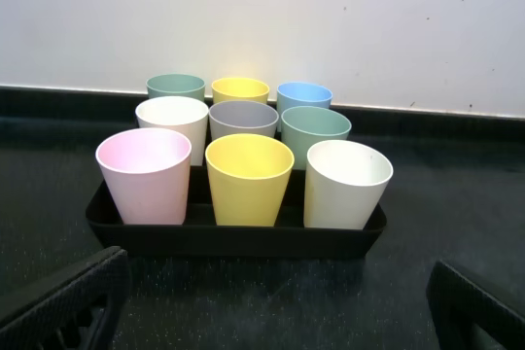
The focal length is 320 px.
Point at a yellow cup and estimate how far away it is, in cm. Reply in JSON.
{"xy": [251, 159], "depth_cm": 30.0}
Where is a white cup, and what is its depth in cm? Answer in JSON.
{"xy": [348, 168], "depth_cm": 30.7}
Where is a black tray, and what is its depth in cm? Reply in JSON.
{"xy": [201, 238], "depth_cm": 26.6}
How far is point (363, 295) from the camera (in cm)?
26.7
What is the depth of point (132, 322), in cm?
22.9
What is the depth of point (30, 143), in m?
0.417
